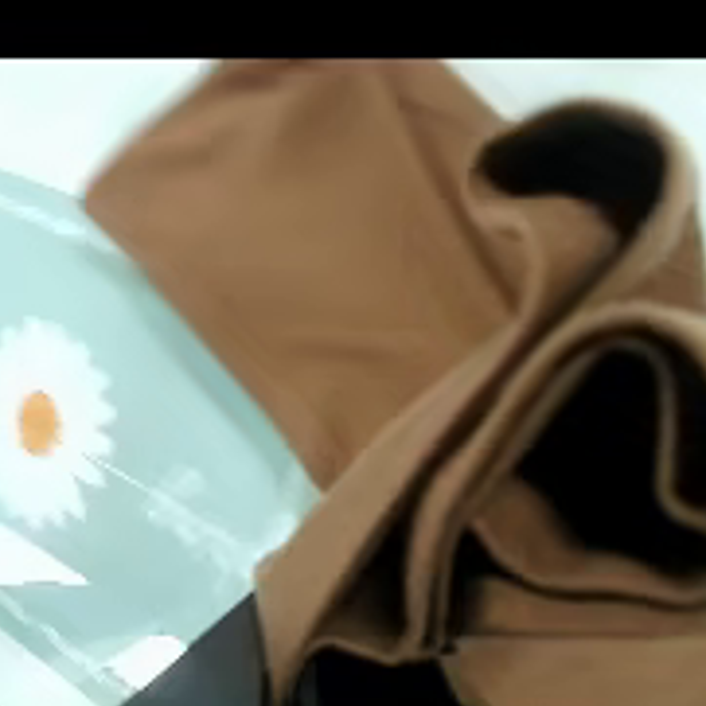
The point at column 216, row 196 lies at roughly 453 mm from the camera.
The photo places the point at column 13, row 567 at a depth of 543 mm.
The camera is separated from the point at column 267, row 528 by 447 mm.
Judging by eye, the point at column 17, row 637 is 541 mm from the camera.
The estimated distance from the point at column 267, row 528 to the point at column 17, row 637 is 215 mm.
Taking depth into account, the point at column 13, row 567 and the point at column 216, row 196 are 274 mm apart.
